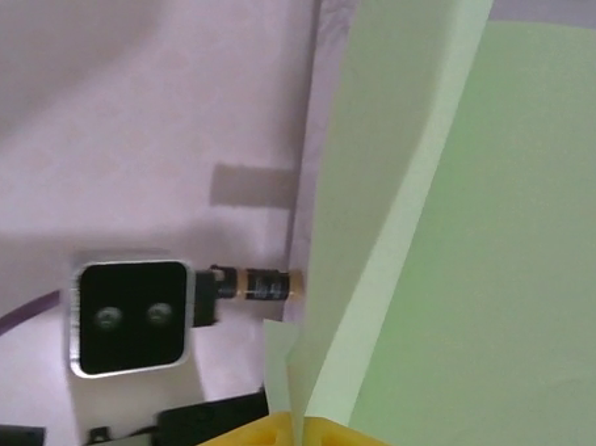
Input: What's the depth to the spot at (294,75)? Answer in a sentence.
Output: The z-distance from the camera to the spot at (294,75) is 67.0cm.
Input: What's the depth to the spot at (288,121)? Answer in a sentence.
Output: The z-distance from the camera to the spot at (288,121) is 68.0cm.
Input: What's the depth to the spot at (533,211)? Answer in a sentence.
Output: The z-distance from the camera to the spot at (533,211) is 21.9cm.
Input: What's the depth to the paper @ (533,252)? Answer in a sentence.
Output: The z-distance from the camera to the paper @ (533,252) is 21.6cm.
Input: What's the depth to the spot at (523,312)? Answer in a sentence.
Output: The z-distance from the camera to the spot at (523,312) is 21.3cm.
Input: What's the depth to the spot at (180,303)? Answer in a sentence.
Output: The z-distance from the camera to the spot at (180,303) is 19.8cm.
